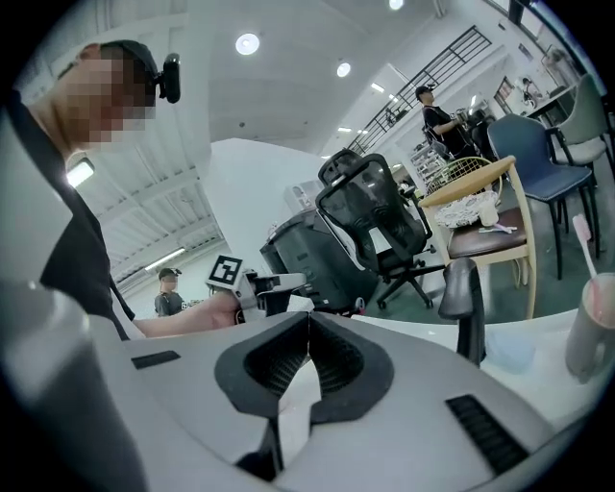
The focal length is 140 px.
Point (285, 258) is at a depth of 1.39 meters.
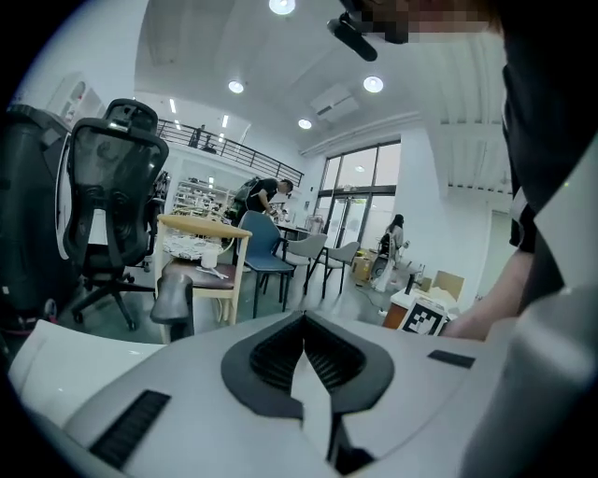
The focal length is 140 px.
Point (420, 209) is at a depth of 2.62 meters.
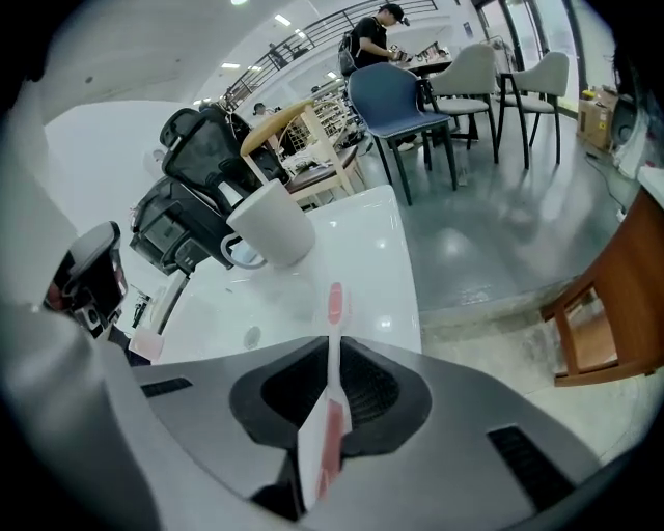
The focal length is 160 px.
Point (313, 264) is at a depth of 0.19 meters.
